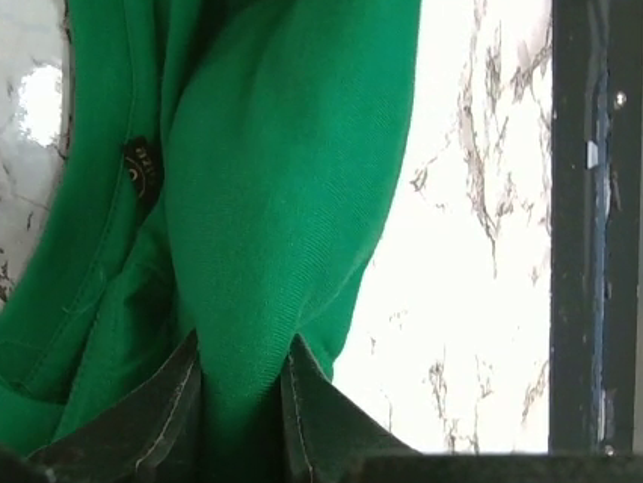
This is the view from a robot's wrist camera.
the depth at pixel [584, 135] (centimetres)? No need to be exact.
The estimated depth of pixel [584, 135] from the camera is 38 centimetres.

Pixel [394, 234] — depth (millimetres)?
The z-distance from the camera to pixel [394, 234] is 253 millimetres.

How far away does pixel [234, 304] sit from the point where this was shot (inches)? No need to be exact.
Relative to the camera, pixel [234, 304] sits at a depth of 5 inches.

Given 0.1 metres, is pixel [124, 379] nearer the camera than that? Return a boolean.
False

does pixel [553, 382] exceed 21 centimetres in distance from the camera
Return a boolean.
True

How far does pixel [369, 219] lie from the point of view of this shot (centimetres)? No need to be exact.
Pixel [369, 219] lies at roughly 13 centimetres from the camera.

